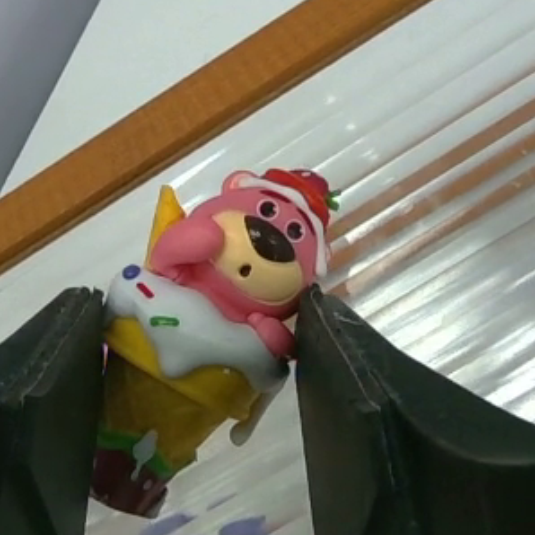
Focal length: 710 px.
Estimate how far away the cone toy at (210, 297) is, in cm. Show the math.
Physical span ~ 7.3 cm
Edge pixels: (132, 512), (255, 175)
Span in pixels = sqrt((255 - 132)**2 + (512 - 175)**2) = 359 px
Distance from the camera = focal length * physical span / span in pixels = 710 * 7.3 / 359 = 14.4 cm
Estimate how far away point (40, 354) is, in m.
0.104
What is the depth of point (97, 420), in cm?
13.6
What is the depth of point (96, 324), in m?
0.135
